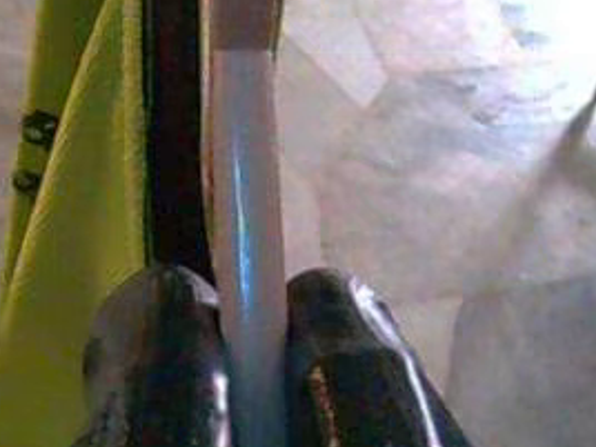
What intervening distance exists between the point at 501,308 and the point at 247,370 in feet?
2.928

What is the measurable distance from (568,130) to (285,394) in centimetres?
108.7

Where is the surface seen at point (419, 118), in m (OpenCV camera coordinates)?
(0.134, -0.118, 1.058)

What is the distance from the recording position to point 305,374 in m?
0.073

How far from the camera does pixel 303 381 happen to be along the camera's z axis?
73mm

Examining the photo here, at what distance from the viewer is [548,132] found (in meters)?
1.099

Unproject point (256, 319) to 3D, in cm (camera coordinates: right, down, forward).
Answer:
(-0.4, 0.8, 7.9)

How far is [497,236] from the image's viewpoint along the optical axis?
0.990 metres

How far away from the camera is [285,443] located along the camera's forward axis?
72 mm

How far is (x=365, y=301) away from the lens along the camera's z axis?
0.282 ft

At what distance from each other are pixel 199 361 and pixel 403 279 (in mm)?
867

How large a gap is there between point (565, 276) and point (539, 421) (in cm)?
17.3

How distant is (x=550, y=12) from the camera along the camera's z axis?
1.227m

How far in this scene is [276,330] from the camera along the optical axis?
8.0 cm

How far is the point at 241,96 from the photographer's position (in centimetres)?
9.1

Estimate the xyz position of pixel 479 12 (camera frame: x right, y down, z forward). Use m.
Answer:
(0.225, -0.266, 1.192)
